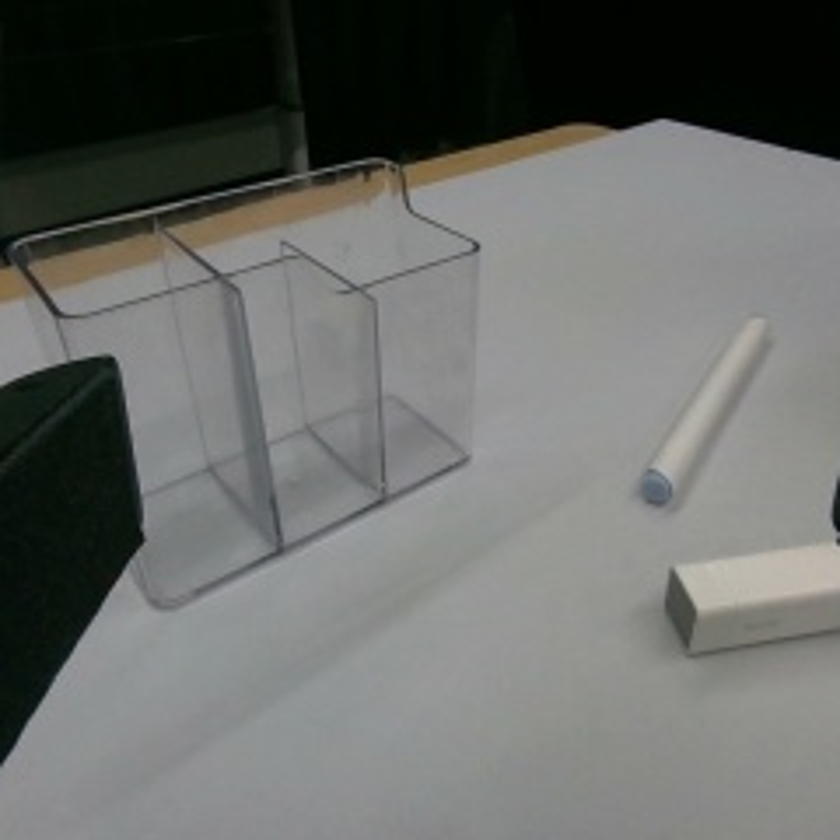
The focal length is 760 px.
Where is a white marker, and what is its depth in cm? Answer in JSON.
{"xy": [698, 421], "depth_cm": 29.5}
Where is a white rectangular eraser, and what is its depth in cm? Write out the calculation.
Location: (771, 596)
Edges: (776, 554), (790, 634)
Size in pixels = sqrt((790 - 776)**2 + (634 - 554)**2) = 81 px
Real size ~ 2.3 cm
Distance from the camera = focal length * real size / size in pixels = 760 * 2.3 / 81 = 21.6 cm
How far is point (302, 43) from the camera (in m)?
2.287
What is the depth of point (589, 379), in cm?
34.2
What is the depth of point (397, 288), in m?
0.228
